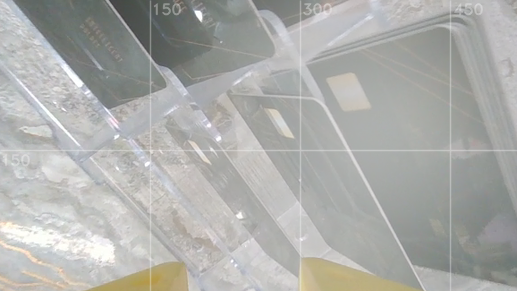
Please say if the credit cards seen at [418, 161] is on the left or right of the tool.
The credit cards seen at [418, 161] is positioned to the gripper's right.
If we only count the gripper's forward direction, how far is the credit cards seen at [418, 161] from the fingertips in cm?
The along-axis distance from the fingertips to the credit cards seen at [418, 161] works out to 1.3 cm.
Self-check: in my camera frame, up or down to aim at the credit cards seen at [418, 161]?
For pointing at the credit cards seen at [418, 161], the required shift in the wrist image is up.
